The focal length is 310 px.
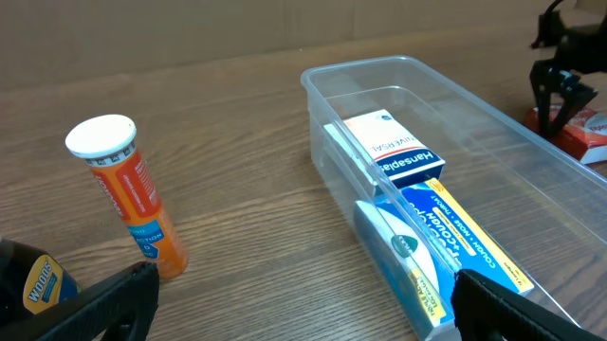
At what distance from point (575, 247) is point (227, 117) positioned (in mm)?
404

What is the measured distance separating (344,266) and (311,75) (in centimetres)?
18.0

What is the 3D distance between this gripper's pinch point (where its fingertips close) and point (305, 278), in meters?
0.164

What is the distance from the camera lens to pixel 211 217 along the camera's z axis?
11.66 inches

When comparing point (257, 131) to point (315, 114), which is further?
point (257, 131)

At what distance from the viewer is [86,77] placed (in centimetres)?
50.6

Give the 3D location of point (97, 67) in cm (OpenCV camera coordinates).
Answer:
(-34.4, -17.2, 50.5)

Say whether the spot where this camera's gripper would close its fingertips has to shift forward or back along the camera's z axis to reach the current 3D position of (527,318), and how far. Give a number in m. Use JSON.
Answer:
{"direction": "back", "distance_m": 0.031}

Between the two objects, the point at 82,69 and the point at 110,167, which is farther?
the point at 82,69

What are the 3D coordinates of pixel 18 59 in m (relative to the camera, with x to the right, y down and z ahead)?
(-0.432, -0.170, 0.461)

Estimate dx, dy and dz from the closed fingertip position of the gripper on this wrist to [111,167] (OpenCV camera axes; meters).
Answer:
(-0.103, -0.036, 0.069)

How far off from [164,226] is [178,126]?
230 millimetres

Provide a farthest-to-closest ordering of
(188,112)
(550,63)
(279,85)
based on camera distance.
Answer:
1. (279,85)
2. (188,112)
3. (550,63)

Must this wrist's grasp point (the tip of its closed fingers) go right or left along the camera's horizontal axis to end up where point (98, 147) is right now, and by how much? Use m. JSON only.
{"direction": "left", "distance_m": 0.106}

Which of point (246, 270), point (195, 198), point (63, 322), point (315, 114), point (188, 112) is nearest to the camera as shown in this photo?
point (63, 322)

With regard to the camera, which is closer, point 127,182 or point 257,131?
point 127,182

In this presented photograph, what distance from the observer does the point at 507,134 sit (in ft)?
0.816

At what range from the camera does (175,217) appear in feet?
0.971

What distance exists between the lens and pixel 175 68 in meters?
0.537

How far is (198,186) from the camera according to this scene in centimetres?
32.6

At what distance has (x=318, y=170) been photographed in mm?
341

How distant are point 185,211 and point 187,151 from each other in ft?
0.317

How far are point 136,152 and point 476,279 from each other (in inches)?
6.86

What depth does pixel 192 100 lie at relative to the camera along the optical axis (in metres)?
0.455

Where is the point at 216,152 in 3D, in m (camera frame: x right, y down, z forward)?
(-0.105, -0.022, 0.368)

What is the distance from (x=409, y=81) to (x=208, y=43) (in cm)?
37.8

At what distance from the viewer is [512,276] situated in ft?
0.692
